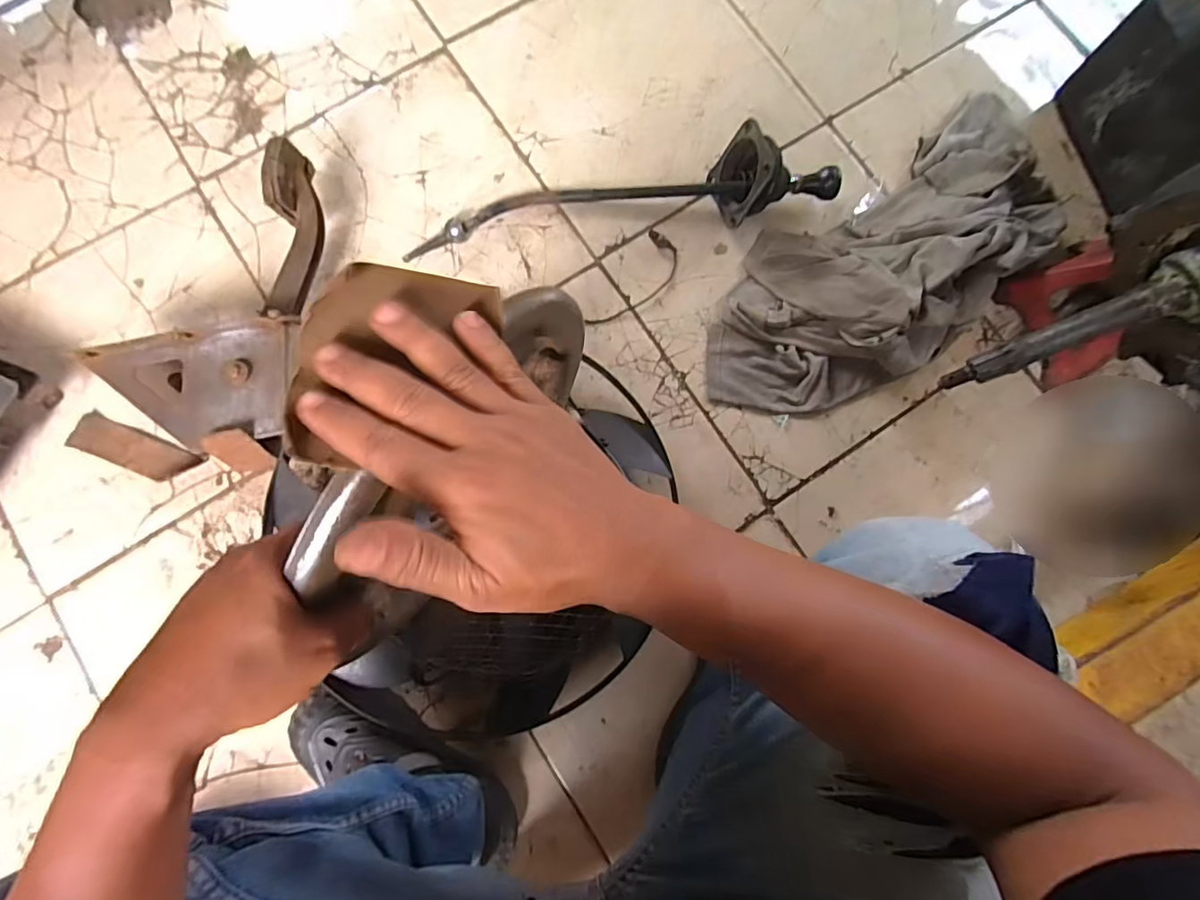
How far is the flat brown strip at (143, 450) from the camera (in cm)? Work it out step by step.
Opposite edges: (76, 424), (190, 469)
Actual size ≈ 15.9 cm
Size in pixels = √((190 − 76)² + (469 − 424)²) = 123 px
Focal length ≈ 540 px
Depth = focal length × actual size ÷ size in pixels = 540 × 15.9 ÷ 123 = 69.8 cm
